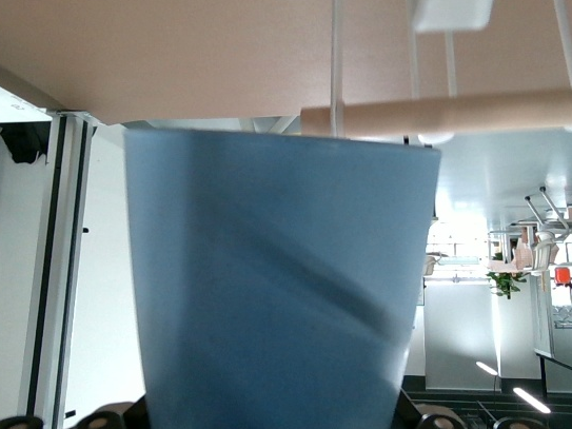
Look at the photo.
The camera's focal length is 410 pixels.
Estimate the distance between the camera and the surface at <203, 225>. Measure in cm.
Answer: about 7.5 cm
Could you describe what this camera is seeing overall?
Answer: A large blue, tapered object fills the middle of the view, with dark gripper parts at the bottom edge. The room around it appears upside down, with a tan surface across the top and a bright background on the right that includes a green plant and lit ceiling lights.
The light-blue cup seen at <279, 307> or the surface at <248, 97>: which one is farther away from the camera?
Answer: the surface at <248, 97>
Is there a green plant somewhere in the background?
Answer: Yes, on the right side.
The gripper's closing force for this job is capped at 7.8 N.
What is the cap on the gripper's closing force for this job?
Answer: The closing force is capped at 7.8 N.
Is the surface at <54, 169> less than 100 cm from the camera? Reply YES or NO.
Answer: YES
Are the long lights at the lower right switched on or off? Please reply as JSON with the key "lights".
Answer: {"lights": "on"}
